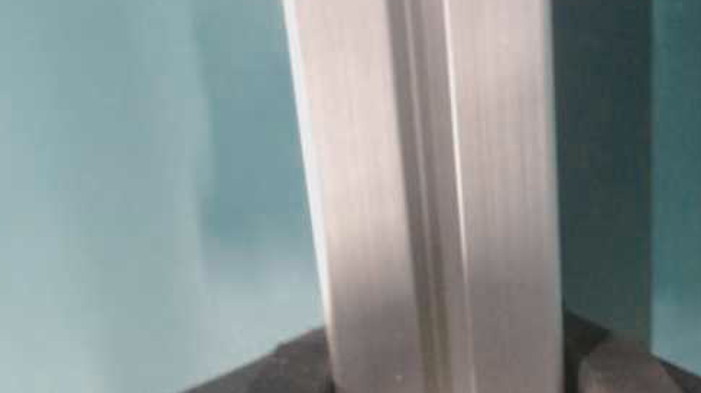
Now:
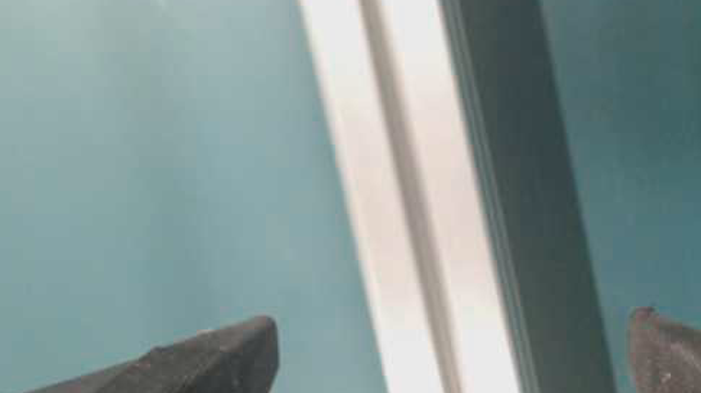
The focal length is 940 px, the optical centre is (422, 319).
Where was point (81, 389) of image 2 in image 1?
on the gripper
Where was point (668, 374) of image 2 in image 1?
moved
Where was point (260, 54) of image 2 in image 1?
out of view
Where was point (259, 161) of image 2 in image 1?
out of view
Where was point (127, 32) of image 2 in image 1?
out of view
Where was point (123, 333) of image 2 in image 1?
out of view
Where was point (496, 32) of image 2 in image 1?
out of view
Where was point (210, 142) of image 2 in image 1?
out of view
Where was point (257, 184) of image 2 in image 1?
out of view
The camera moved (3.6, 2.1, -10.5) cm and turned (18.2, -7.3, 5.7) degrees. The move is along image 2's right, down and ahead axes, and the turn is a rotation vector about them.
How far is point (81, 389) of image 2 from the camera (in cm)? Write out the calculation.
Match in image 1: it moves with the camera, so can't triangulate
Depth by eye ~ 11.0 cm
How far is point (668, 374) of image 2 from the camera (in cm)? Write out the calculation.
Match in image 1: it moved, so can't triangulate
Depth by eye ~ 13.6 cm
